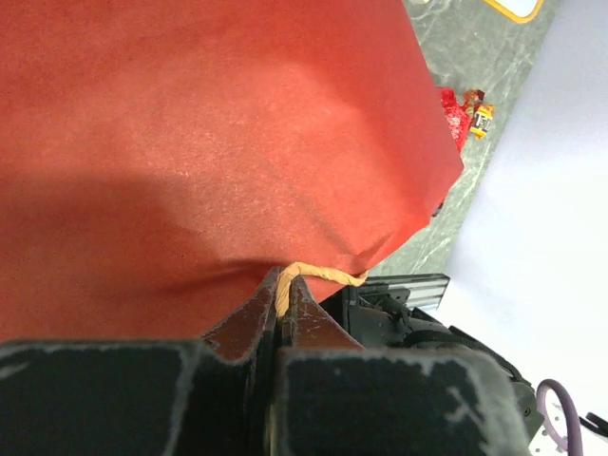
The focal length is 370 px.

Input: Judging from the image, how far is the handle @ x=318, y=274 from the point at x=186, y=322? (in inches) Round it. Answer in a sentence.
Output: The Euclidean distance from the handle @ x=318, y=274 to the point at x=186, y=322 measures 2 in.
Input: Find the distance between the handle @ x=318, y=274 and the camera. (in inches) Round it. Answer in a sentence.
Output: In this image, the depth of the handle @ x=318, y=274 is roughly 6 in.
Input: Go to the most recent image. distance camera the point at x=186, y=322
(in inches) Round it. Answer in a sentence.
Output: The z-distance from the camera to the point at x=186, y=322 is 5 in.
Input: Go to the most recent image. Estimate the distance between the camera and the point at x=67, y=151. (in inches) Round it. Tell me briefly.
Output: The point at x=67, y=151 sits 4 in from the camera.
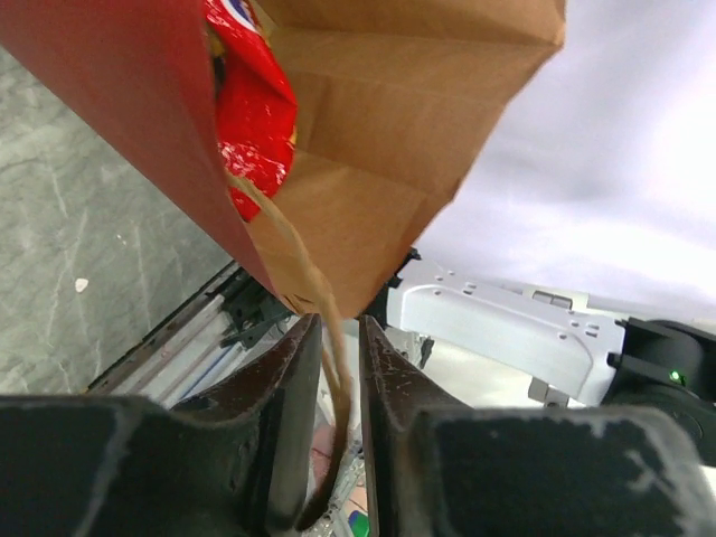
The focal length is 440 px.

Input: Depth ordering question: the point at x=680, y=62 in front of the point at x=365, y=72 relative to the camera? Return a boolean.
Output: False
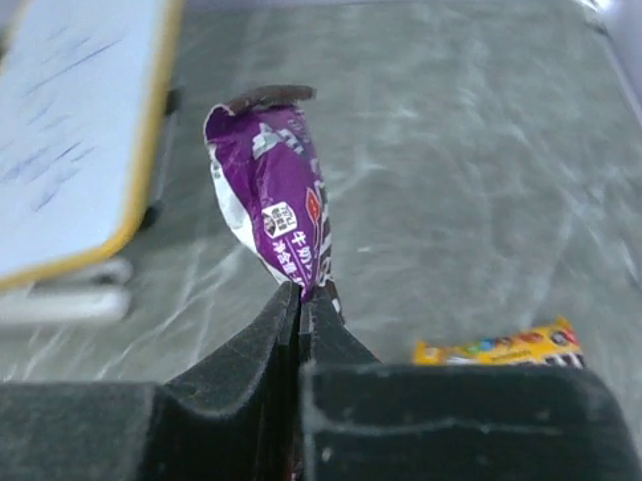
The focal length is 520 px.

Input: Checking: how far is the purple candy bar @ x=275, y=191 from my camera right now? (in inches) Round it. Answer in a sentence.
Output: In camera coordinates, the purple candy bar @ x=275, y=191 has a depth of 5 in.
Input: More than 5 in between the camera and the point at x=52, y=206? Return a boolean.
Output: True
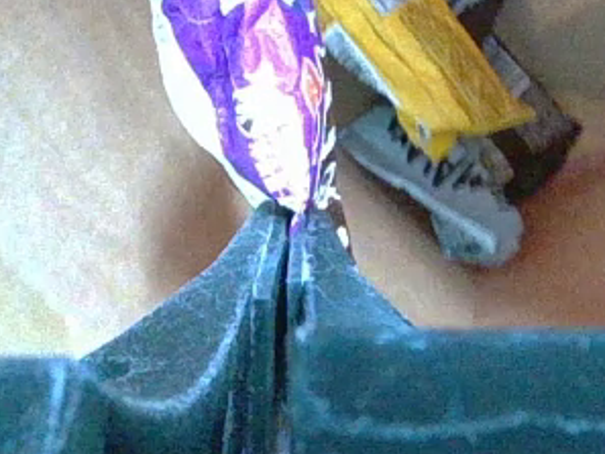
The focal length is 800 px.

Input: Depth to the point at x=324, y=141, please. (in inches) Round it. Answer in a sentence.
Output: The estimated depth of the point at x=324, y=141 from the camera is 6 in.
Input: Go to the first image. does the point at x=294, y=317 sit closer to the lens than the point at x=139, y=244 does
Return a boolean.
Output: True
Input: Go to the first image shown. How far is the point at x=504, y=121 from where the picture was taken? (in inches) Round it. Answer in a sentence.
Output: The camera is separated from the point at x=504, y=121 by 31 in.
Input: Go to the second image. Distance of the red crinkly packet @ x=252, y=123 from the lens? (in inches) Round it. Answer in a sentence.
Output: From the lens, the red crinkly packet @ x=252, y=123 is about 8 in away.
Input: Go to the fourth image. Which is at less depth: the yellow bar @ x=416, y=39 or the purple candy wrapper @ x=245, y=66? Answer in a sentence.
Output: Between the yellow bar @ x=416, y=39 and the purple candy wrapper @ x=245, y=66, the one that comes first in depth is the purple candy wrapper.
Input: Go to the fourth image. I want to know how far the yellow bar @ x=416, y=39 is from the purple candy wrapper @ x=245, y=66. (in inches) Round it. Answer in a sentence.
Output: The distance from the yellow bar @ x=416, y=39 to the purple candy wrapper @ x=245, y=66 is 8 in.
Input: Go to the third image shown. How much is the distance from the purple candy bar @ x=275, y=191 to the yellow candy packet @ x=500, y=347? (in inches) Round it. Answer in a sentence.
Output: The distance of the purple candy bar @ x=275, y=191 from the yellow candy packet @ x=500, y=347 is about 10 in.
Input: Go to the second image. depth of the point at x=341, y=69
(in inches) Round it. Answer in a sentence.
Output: Seen from the camera, the point at x=341, y=69 lies at a depth of 12 in.
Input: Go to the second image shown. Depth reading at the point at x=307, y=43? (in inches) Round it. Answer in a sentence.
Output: Relative to the camera, the point at x=307, y=43 sits at a depth of 13 in.
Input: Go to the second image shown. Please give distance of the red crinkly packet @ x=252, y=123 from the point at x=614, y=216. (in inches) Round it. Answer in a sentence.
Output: Between the red crinkly packet @ x=252, y=123 and the point at x=614, y=216, the distance is 21 in.
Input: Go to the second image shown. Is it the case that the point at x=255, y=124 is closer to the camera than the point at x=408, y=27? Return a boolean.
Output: True
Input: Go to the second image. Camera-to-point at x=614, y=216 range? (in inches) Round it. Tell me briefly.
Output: The camera depth at the point at x=614, y=216 is 23 in.
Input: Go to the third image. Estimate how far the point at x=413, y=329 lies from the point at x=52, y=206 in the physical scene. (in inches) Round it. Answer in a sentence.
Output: The point at x=413, y=329 lies at a distance from the point at x=52, y=206 of about 10 in.
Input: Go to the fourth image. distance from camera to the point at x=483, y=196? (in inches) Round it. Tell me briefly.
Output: The point at x=483, y=196 is at a depth of 13 in.
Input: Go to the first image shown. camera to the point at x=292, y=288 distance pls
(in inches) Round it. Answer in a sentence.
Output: The distance between the lens and the point at x=292, y=288 is 5 in.
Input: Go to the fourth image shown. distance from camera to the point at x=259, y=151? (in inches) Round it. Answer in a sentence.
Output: The image puts the point at x=259, y=151 at a depth of 5 in.
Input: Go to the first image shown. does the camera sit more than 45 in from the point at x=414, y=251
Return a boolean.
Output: False
